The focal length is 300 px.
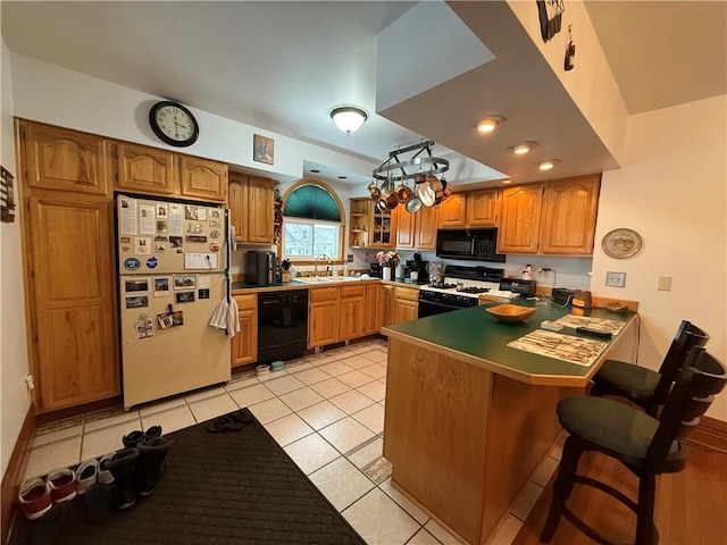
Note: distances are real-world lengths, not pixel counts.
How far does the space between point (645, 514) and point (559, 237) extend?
7.75 feet

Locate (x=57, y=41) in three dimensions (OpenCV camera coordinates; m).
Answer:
(-1.82, -1.37, 1.76)

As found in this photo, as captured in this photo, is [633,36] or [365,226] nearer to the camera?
[633,36]

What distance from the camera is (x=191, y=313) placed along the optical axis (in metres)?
2.59

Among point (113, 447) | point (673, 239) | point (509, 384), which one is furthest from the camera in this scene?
point (673, 239)

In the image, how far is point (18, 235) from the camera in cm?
195

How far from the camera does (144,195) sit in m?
2.39

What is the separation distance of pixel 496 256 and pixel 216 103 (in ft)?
10.9

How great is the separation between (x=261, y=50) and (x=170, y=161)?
133cm

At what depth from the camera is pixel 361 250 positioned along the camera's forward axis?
4.98m

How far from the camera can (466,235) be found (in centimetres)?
381

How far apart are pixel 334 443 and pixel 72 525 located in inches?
54.8

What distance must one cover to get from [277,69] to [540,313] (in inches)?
102

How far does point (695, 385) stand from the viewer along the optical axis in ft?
3.54

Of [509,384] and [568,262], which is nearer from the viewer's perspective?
[509,384]

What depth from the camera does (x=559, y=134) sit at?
187 cm

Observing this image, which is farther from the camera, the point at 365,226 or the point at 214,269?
the point at 365,226

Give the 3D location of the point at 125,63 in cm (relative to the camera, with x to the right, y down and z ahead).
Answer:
(-156, -138, 195)

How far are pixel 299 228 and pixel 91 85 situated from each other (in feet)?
8.03

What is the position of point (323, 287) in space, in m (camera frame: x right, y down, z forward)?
(-0.50, 0.19, 3.70)

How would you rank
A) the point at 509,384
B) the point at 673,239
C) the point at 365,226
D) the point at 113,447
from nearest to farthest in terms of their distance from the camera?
the point at 509,384 → the point at 113,447 → the point at 673,239 → the point at 365,226

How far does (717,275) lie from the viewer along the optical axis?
2.22 metres

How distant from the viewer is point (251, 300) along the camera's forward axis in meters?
3.11
